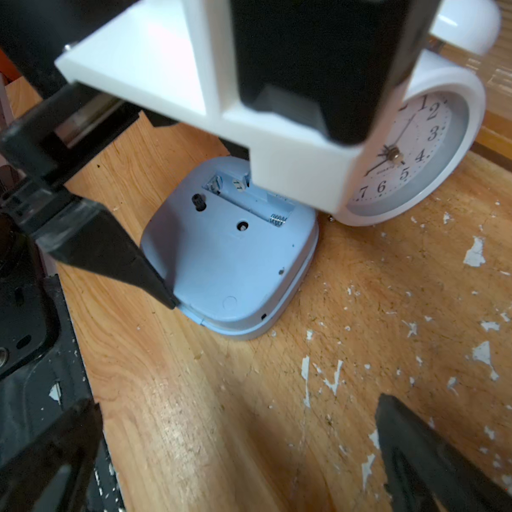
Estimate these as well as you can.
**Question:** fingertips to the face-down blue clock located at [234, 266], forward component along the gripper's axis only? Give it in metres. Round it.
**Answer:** 0.06 m

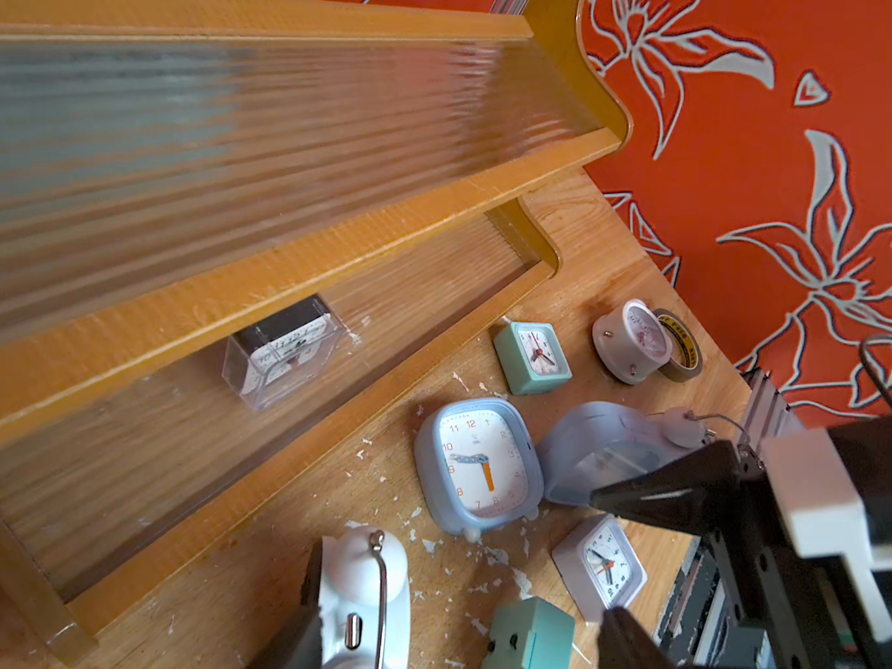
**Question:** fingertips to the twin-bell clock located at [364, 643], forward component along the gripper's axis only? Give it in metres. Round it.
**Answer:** 0.06 m

